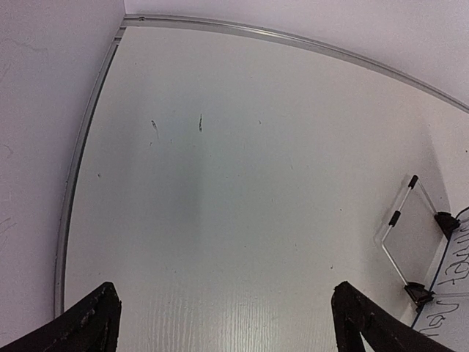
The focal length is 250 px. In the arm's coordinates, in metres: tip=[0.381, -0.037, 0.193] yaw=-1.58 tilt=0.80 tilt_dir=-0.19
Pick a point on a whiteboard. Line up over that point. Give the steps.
Whiteboard: pixel (248, 163)
Going straight down, the gripper lands at: (198, 271)
Gap right in the image ≈ 0.061 m
Gap up in the image ≈ 0.137 m
Image right, in the arm's axes = (cos(yaw), sin(yaw)) = (cos(-1.58), sin(-1.58)) = (-0.009, -1.000)
Image up, in the arm's axes = (-sin(yaw), cos(yaw)) = (1.000, -0.009)
Move = gap right × image right + gap up × image up = 0.061 × (-0.009, -1.000) + 0.137 × (1.000, -0.009) = (0.136, -0.062) m
New position = tip + move = (0.381, -0.037) + (0.136, -0.062) = (0.517, -0.099) m
Length of the move = √(0.136² + (-0.062)²) = 0.149 m
Lined up before moving (within 0.02 m)? 0.149 ≥ 0.02, so no
